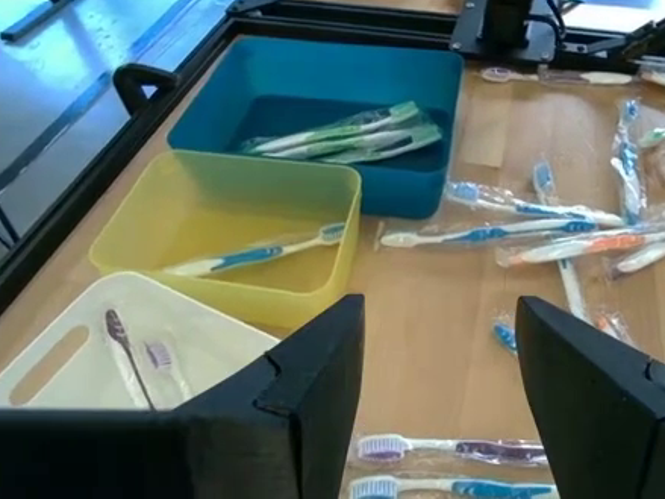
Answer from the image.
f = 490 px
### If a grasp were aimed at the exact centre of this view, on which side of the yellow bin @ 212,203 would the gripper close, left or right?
Right

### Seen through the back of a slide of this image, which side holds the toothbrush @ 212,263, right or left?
Right

